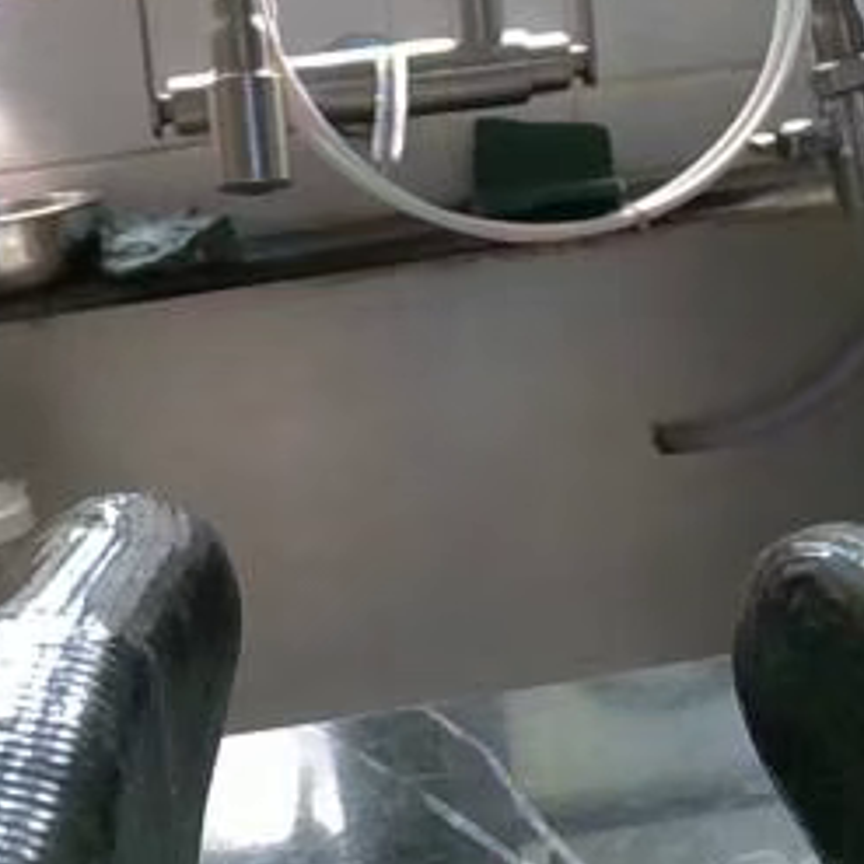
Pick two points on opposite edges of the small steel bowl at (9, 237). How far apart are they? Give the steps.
Physical size ≈ 3.8 cm
Edge pixels: (1, 203), (24, 292)
Size in pixels = √((24 − 1)² + (292 − 203)²) = 92 px
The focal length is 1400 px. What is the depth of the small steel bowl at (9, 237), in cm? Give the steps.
Depth = focal length × physical size / size in pixels = 1400 × 3.8 / 92 = 57.8 cm
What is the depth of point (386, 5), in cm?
60.7
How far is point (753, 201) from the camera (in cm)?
59.7
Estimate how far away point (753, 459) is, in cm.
63.0
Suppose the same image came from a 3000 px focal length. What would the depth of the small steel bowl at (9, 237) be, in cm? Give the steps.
Depth = focal length × physical size / size in pixels = 3000 × 3.8 / 92 = 123.9 cm
